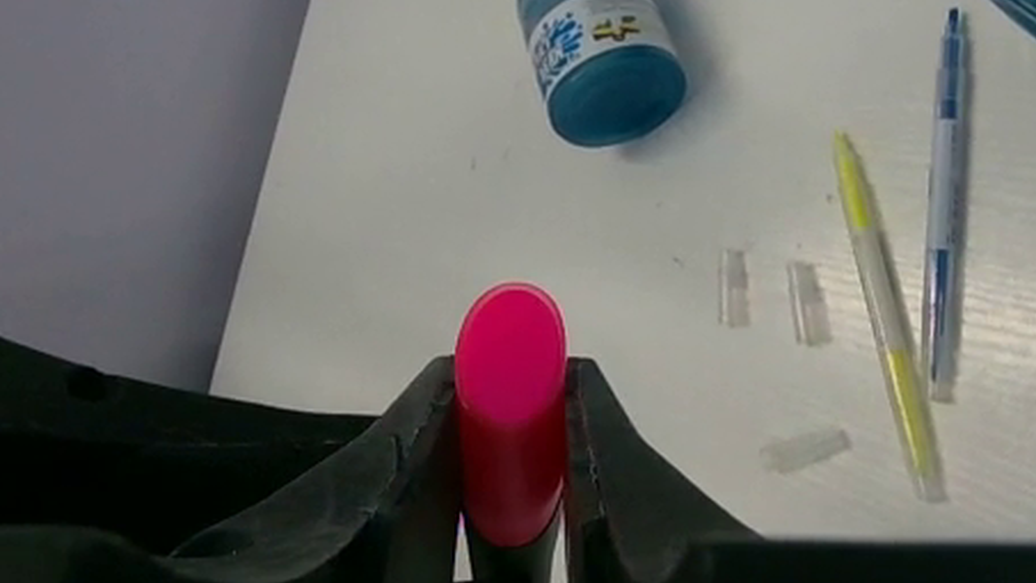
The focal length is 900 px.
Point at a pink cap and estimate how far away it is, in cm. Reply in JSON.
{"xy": [511, 341], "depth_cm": 13.0}
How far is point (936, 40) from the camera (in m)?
0.339
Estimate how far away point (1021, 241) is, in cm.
30.5
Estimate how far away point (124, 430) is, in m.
0.154
